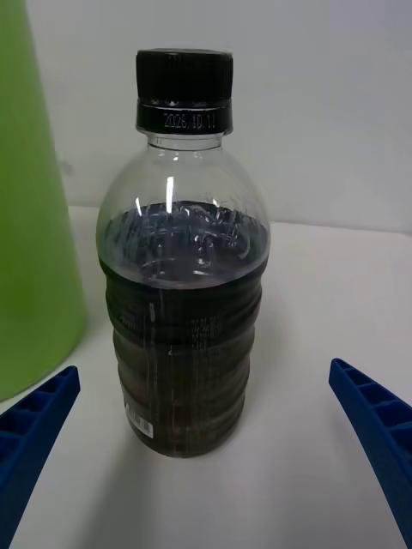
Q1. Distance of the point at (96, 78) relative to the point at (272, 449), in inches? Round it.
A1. 15

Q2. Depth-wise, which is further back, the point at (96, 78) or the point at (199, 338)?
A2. point at (96, 78)

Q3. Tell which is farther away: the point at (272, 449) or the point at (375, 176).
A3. point at (375, 176)

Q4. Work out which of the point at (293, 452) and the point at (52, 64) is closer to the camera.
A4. point at (293, 452)

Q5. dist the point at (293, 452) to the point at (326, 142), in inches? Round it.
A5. 12

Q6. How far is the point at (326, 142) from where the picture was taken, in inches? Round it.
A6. 14

